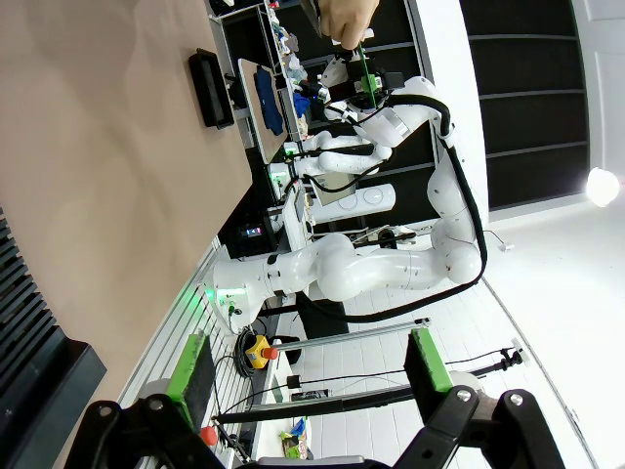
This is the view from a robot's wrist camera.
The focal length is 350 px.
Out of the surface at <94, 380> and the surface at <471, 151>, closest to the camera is the surface at <94, 380>.
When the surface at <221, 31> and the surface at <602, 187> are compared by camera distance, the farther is the surface at <221, 31>.
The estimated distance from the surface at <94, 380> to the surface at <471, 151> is 5.04 m.
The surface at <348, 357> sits 3.36 m from the camera.
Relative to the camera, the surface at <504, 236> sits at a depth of 4.48 m.
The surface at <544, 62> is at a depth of 4.00 m.
